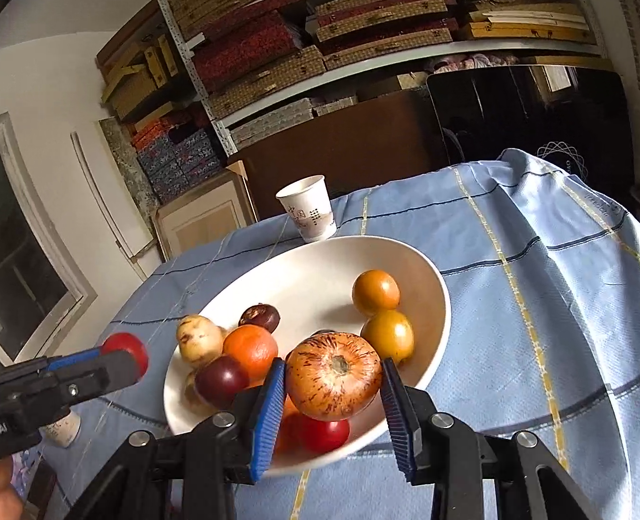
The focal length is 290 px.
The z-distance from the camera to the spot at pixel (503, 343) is 0.171 meters.
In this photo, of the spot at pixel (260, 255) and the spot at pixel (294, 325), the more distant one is the spot at pixel (260, 255).
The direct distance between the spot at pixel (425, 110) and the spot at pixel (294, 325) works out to 1.061 meters.
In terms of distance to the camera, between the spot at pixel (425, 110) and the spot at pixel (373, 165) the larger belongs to the spot at pixel (373, 165).
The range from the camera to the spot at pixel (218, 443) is 0.063 meters.
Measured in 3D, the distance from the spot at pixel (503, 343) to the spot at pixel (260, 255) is 0.382 meters.
